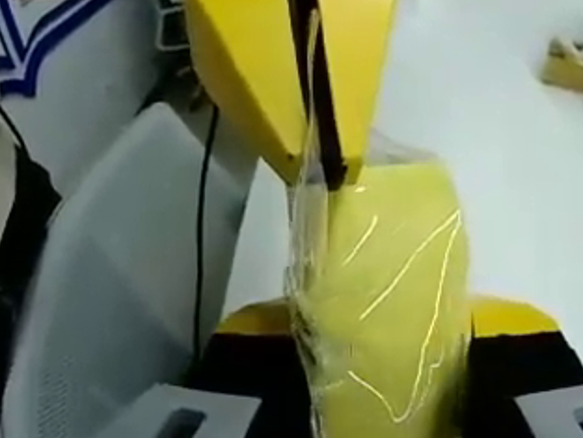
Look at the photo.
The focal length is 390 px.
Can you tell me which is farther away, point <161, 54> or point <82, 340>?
point <161, 54>
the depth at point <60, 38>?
approximately 144.4 cm
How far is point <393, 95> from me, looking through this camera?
approximately 58.0 cm
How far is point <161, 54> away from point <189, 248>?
approximately 211.8 cm
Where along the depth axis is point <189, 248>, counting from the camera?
approximately 44.8 cm
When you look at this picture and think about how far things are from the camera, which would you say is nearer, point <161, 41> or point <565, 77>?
point <565, 77>
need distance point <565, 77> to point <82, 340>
approximately 74.1 cm
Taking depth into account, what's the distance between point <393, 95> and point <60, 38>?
approximately 161.7 cm
